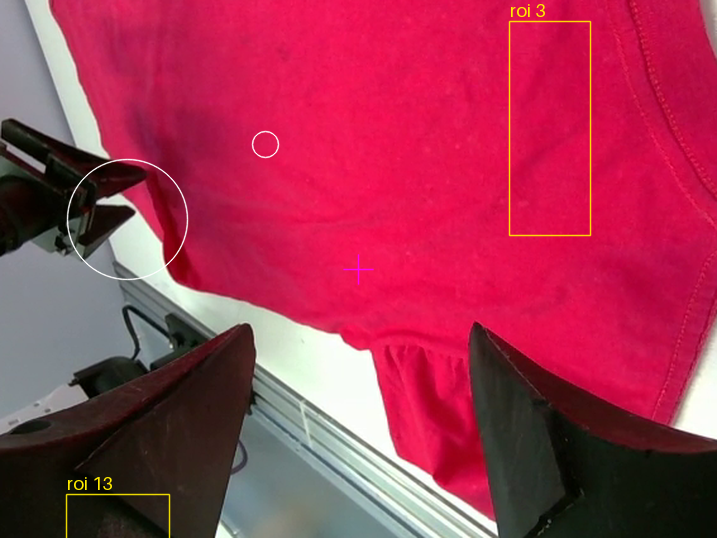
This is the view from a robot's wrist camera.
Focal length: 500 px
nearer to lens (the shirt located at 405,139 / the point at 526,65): point at 526,65
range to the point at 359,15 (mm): 257
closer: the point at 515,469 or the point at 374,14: point at 515,469
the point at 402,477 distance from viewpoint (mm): 415
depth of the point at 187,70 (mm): 404
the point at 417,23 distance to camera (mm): 234
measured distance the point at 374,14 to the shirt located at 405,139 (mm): 63
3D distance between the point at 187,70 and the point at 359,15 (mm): 204
